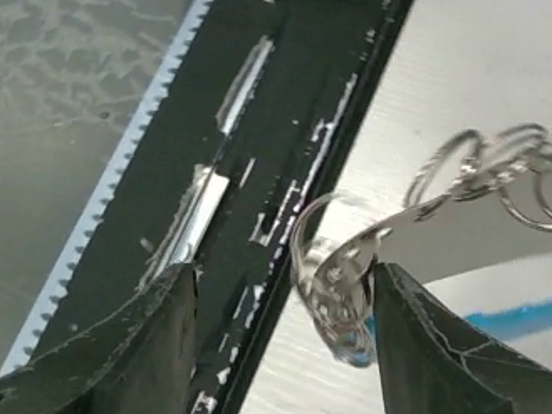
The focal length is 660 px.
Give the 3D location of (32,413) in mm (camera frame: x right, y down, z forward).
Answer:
(-25, 21, 68)

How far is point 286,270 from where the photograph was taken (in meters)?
0.37

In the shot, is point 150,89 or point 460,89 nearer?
point 460,89

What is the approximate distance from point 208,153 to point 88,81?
10.6 centimetres

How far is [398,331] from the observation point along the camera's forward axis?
0.11m

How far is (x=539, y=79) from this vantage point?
15.12 inches

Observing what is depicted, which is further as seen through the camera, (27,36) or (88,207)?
(27,36)

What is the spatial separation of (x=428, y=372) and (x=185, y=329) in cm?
5.6

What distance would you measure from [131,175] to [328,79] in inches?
5.35

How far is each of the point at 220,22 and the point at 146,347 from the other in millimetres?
370

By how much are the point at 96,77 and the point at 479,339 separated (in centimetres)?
39.0

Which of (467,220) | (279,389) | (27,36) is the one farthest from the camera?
(27,36)

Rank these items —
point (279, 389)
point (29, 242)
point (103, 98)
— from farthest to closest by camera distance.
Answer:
point (103, 98), point (29, 242), point (279, 389)

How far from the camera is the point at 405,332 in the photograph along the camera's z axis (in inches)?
4.22

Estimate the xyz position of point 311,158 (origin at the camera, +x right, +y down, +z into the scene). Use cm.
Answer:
(2.1, -2.9, 39.3)

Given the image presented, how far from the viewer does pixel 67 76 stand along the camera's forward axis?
446 mm

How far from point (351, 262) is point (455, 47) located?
0.915ft

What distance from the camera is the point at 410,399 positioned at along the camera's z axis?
10.3 cm

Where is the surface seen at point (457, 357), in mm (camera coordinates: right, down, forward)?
(25, 21, 91)

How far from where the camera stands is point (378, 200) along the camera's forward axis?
37.8 centimetres

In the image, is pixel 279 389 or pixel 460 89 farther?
pixel 460 89

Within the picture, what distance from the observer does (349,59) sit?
41.0 centimetres

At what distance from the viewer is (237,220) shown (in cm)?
38.8
